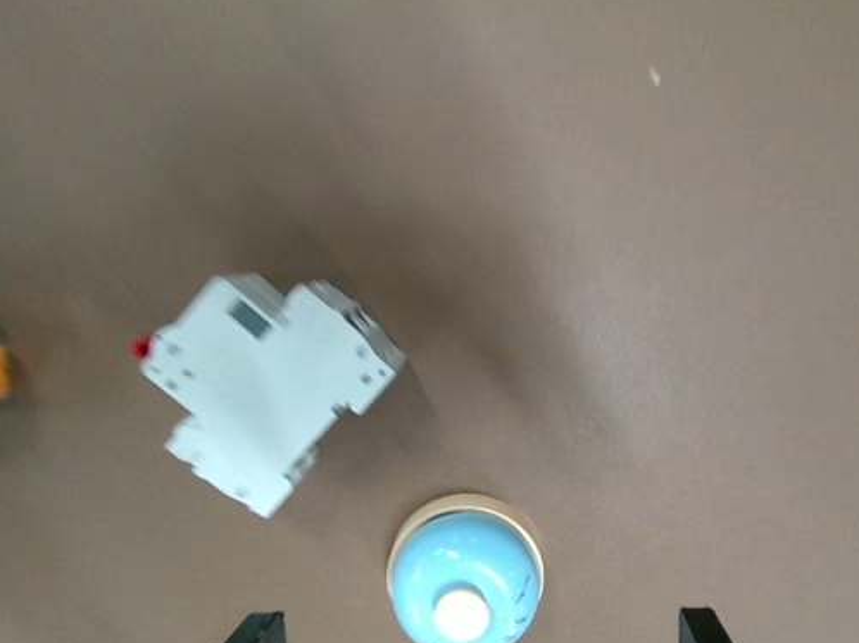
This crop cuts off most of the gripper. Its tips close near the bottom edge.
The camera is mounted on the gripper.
**Question:** Should the hand be moved left or right to match up with the white circuit breaker seen at (264, 366)?
**Answer:** left

**Question:** To aim straight at the white circuit breaker seen at (264, 366), how far up or down in the gripper frame should the gripper travel in m? Digits only. Count down as positive.
**Answer:** -0.056

**Question:** Tell me how much farther the gripper must advance to line up with the white circuit breaker seen at (264, 366). In m, please. Digits only.
**Answer:** 0.071

